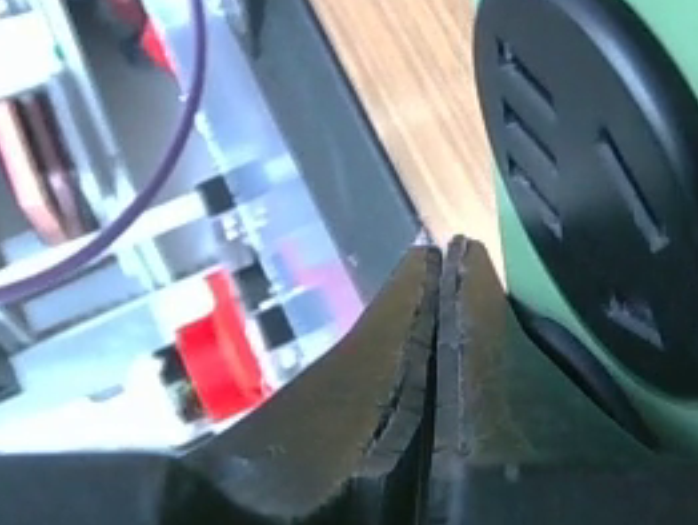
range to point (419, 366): 0.1 meters.
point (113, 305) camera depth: 3.3 meters.
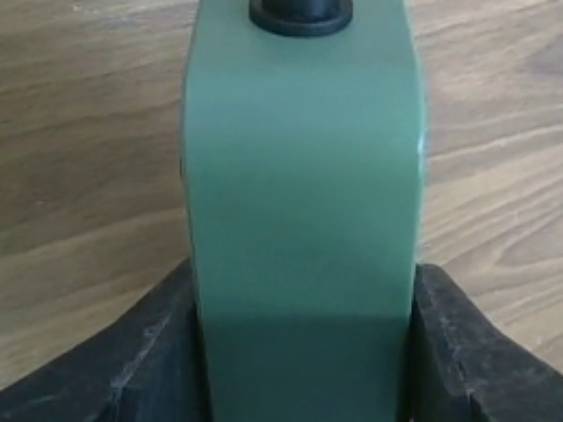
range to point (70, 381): 0.1 meters.
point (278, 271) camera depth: 0.1 meters.
